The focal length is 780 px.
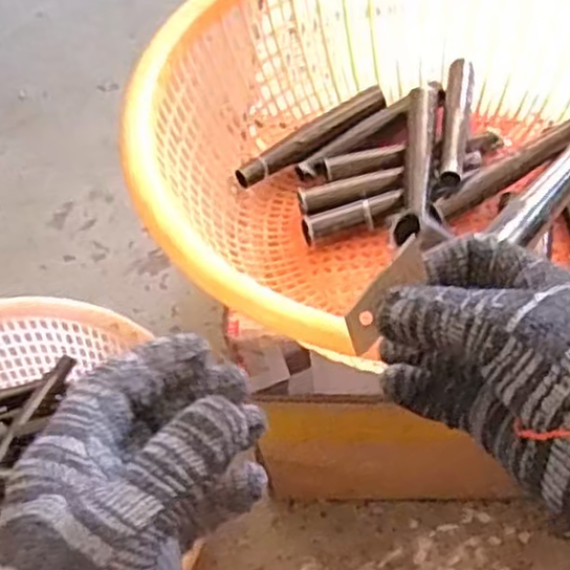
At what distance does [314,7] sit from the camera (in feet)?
2.160

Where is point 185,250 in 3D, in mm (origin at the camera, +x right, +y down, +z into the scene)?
(-55, -18, 450)

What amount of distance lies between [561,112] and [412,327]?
431 millimetres

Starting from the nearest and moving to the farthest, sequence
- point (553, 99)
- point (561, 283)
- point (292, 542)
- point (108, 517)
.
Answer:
point (108, 517)
point (561, 283)
point (553, 99)
point (292, 542)

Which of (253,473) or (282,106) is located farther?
(282,106)

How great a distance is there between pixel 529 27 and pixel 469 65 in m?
0.055

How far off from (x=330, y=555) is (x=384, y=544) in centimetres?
5.6

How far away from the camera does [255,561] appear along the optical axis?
764 mm

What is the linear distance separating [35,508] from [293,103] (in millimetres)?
497

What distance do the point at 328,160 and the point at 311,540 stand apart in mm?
386

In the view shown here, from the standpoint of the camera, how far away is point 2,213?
1.079m

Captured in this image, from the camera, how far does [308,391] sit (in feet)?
2.032

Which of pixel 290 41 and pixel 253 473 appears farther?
pixel 290 41

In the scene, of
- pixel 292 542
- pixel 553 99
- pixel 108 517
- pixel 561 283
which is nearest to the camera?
pixel 108 517

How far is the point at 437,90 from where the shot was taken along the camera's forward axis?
25.50 inches

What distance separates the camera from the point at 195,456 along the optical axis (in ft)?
0.819

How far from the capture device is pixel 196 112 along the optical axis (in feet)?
1.975

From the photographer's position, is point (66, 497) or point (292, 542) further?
point (292, 542)

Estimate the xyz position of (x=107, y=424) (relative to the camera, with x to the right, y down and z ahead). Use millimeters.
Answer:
(-63, 51, 284)

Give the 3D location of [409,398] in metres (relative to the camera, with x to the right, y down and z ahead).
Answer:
(0.057, 0.052, 0.354)

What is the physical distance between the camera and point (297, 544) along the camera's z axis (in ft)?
2.550

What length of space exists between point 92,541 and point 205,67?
17.54 inches

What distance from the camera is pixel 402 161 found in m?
0.622
